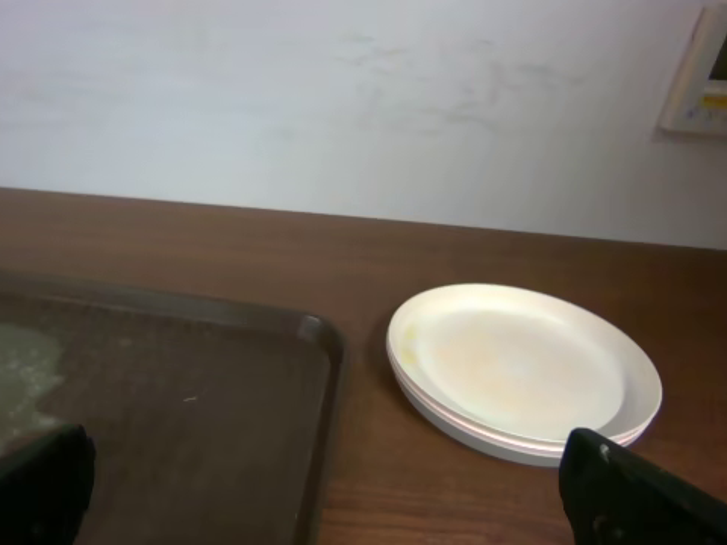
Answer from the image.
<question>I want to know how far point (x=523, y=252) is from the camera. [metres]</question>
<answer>0.595 meters.</answer>
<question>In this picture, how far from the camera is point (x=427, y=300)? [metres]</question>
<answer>0.419 meters.</answer>
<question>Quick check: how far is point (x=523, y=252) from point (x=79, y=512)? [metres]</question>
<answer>0.565 meters.</answer>
